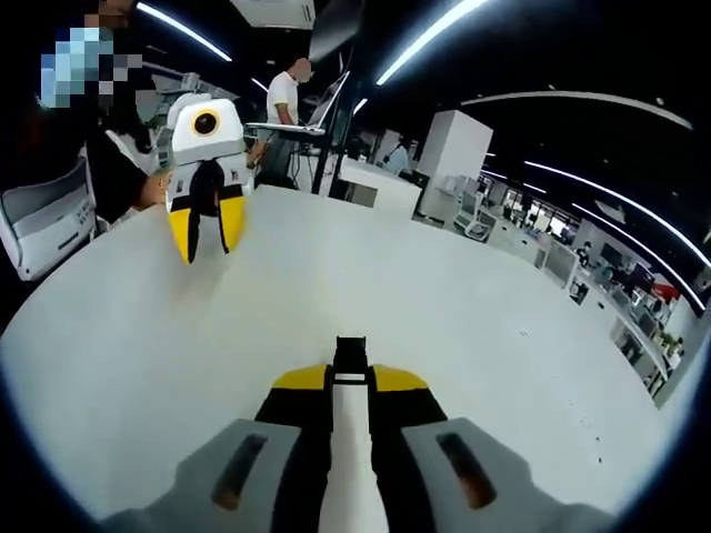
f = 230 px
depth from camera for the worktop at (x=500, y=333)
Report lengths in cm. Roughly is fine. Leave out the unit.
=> 26
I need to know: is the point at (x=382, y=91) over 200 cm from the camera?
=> Yes
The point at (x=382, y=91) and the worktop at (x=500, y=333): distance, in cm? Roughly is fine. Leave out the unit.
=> 576
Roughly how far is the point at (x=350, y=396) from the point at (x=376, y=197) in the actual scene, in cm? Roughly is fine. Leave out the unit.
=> 202
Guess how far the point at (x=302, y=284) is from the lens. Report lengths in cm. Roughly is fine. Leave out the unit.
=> 24
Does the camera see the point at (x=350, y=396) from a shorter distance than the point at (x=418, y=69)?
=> Yes
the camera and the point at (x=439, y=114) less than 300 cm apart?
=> No
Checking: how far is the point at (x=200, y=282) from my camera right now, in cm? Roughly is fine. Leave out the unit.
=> 19
